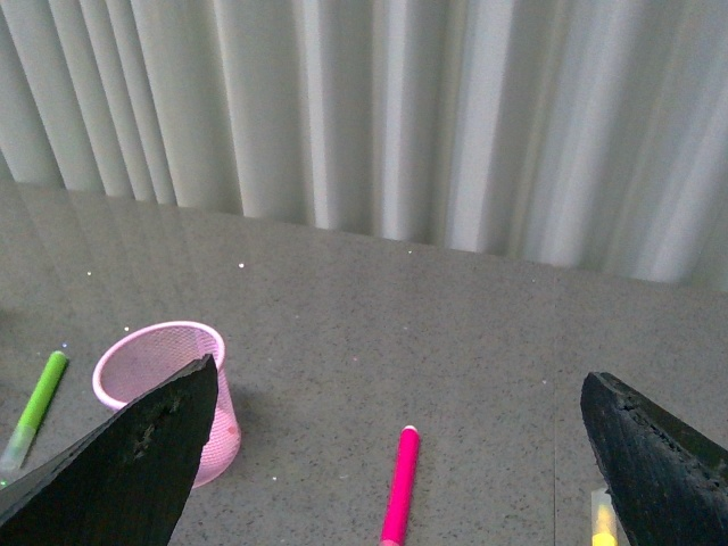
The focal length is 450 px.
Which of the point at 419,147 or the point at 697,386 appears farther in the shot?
the point at 419,147

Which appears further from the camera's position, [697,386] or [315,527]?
[697,386]

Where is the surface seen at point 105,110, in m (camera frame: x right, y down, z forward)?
(-0.440, -0.285, 0.763)

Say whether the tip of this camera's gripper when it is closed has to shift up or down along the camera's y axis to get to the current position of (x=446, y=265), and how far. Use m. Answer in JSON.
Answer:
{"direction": "up", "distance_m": 0.041}

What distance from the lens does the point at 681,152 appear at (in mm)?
544

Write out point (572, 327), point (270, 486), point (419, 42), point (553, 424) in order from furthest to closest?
point (419, 42)
point (572, 327)
point (553, 424)
point (270, 486)

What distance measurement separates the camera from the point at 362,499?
33.8 cm

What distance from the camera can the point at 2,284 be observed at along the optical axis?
593mm

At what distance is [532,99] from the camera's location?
577 mm

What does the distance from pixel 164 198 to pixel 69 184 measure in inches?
8.83

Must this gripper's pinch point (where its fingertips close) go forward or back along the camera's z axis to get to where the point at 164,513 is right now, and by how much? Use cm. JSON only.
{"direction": "back", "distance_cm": 2.0}

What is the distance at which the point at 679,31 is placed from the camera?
495mm

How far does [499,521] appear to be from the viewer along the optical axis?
32.3 centimetres

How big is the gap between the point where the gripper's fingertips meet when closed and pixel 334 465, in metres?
0.293

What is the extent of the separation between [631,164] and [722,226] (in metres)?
0.134

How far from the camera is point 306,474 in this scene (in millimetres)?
356

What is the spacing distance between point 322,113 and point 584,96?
0.339 m

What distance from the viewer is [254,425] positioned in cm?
39.6

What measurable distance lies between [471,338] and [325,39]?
0.424 meters

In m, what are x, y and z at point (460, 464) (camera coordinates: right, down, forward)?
(0.077, 0.150, 0.363)

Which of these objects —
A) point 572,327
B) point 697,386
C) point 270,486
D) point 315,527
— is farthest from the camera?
point 572,327

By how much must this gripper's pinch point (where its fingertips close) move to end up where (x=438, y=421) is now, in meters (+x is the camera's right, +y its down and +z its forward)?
(0.058, 0.104, 0.300)

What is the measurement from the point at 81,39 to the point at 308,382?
66.6 cm

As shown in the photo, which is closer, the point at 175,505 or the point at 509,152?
the point at 175,505

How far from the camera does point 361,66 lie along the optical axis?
0.621 metres

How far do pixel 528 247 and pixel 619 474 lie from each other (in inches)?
24.94

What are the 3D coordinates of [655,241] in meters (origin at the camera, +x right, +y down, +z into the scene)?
(0.390, -0.049, 0.600)
